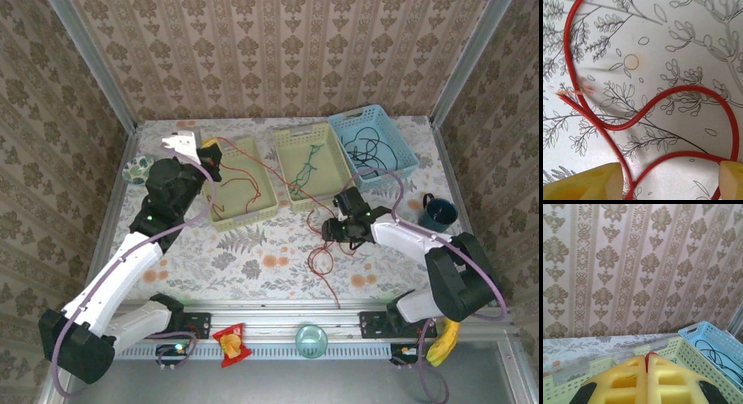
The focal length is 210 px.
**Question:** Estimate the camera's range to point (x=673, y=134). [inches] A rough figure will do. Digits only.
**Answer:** 4

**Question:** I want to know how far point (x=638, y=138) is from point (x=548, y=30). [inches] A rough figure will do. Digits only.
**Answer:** 3

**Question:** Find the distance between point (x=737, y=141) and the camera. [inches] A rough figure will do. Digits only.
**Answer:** 4

